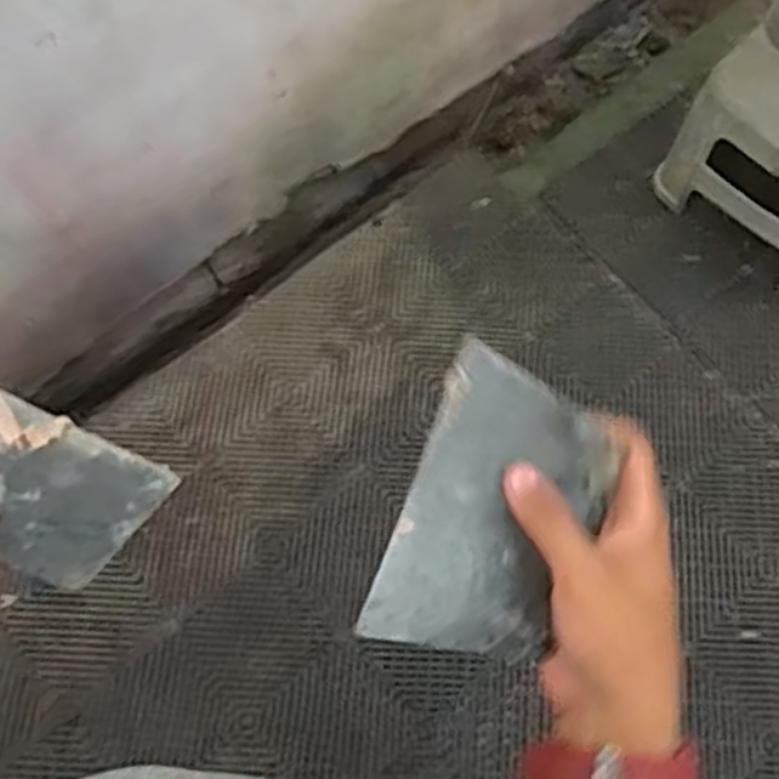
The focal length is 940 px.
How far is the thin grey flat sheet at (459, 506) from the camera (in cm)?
46.3
